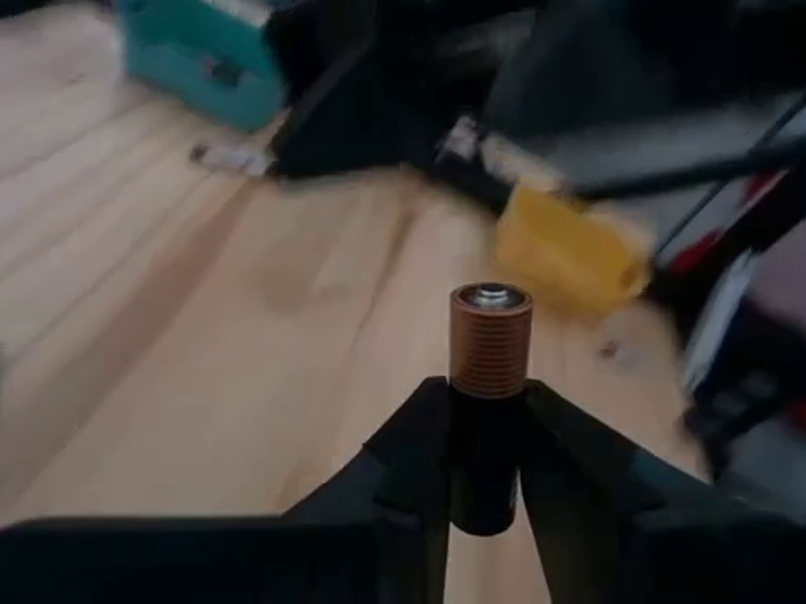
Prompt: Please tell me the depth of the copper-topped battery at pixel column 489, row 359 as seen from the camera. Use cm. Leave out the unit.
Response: 9.3

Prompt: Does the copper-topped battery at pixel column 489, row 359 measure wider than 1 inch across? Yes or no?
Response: No.

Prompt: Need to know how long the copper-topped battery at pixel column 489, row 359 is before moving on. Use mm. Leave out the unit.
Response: 20

